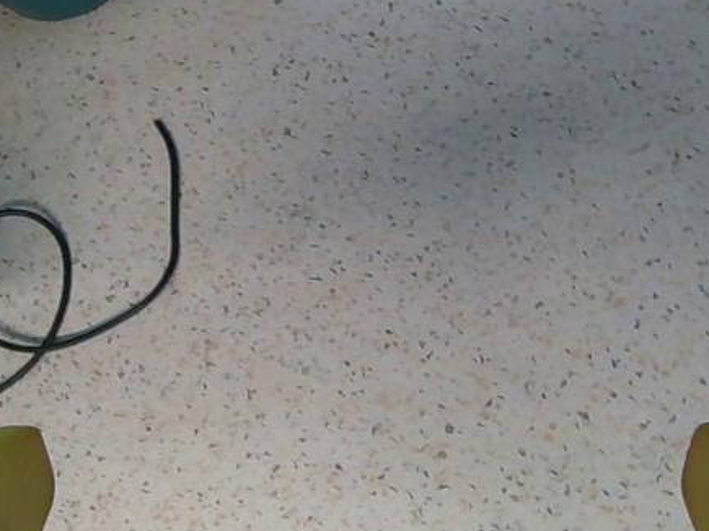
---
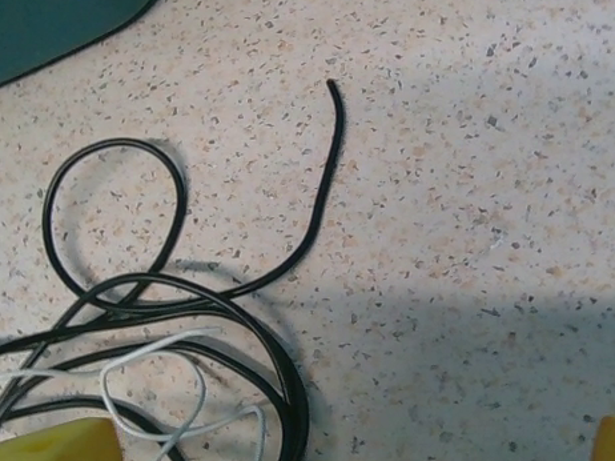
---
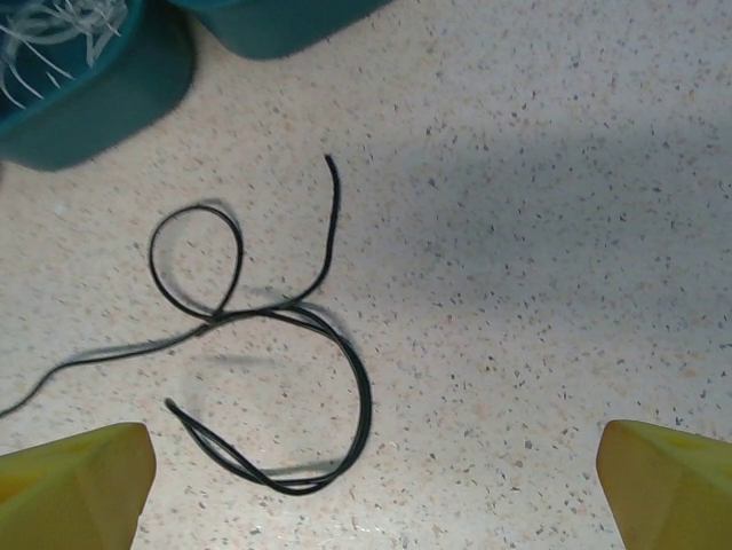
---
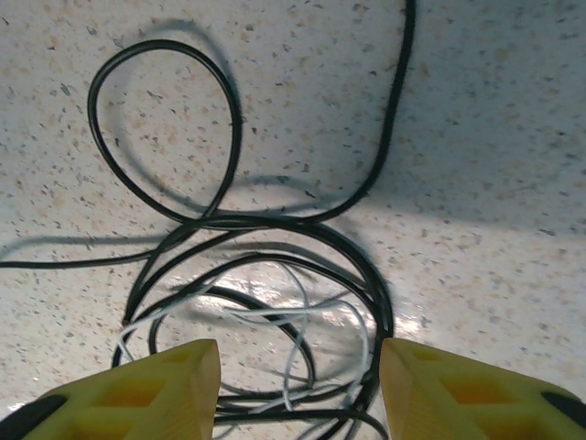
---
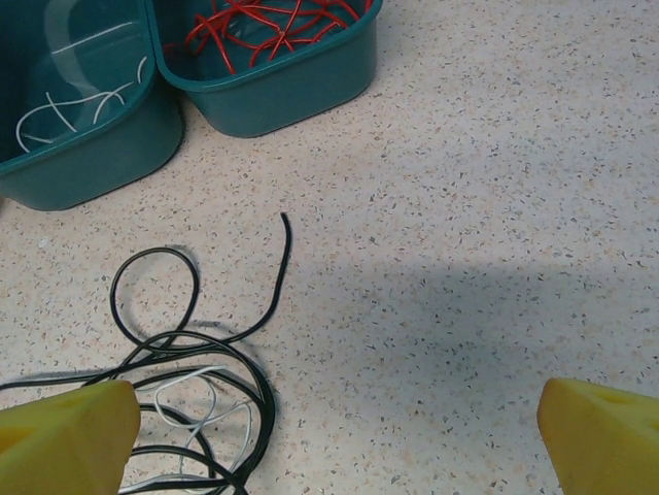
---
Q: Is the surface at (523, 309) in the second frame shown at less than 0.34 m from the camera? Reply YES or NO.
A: YES.
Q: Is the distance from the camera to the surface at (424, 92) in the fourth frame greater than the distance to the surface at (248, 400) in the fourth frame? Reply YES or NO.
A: NO.
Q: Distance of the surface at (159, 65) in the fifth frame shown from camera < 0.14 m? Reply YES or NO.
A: NO.
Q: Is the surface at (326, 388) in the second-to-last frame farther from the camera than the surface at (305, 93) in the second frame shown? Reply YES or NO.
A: NO.
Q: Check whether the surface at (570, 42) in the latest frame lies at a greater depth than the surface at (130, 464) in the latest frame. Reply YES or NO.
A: YES.
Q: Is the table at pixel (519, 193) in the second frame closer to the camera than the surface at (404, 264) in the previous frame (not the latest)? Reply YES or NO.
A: NO.
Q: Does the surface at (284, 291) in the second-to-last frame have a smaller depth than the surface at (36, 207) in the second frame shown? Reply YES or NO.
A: YES.
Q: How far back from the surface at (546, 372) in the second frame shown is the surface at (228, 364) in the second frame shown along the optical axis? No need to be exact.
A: 0.03 m.
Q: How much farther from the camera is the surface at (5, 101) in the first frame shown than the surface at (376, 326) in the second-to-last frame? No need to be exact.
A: 0.18 m.
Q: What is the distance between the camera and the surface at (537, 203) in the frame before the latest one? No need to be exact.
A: 0.12 m.
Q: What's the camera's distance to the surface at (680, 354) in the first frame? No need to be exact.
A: 0.24 m.
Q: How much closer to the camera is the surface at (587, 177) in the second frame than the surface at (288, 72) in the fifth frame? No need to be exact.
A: 0.10 m.
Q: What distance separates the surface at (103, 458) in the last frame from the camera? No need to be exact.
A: 0.08 m.
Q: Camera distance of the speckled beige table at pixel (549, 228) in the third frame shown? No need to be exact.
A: 0.23 m.
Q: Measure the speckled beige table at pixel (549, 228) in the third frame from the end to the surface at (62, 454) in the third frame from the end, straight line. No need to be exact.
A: 0.22 m.
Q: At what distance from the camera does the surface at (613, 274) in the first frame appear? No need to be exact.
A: 0.25 m.
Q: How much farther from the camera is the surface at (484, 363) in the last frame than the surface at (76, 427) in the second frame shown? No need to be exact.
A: 0.12 m.
